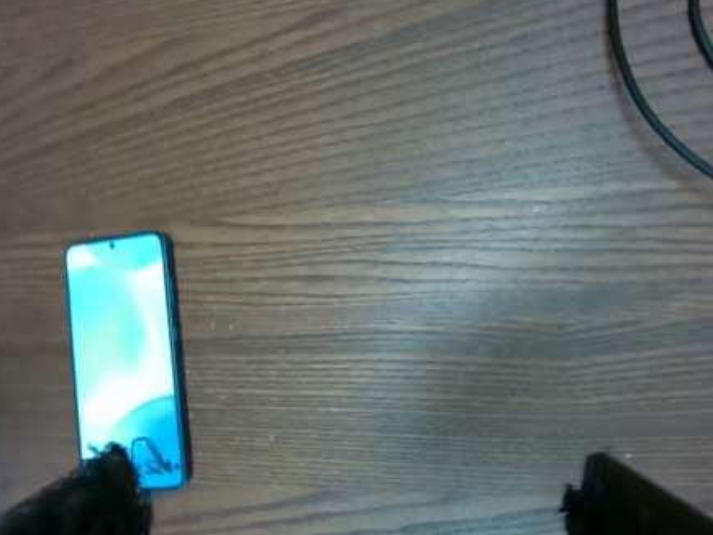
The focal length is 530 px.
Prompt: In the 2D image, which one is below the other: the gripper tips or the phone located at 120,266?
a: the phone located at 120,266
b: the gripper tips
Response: b

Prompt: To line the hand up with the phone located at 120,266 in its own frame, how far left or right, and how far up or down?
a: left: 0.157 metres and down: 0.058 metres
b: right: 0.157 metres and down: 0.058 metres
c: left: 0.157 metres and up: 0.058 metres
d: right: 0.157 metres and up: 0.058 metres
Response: a

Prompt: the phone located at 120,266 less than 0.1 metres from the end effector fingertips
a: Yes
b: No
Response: b

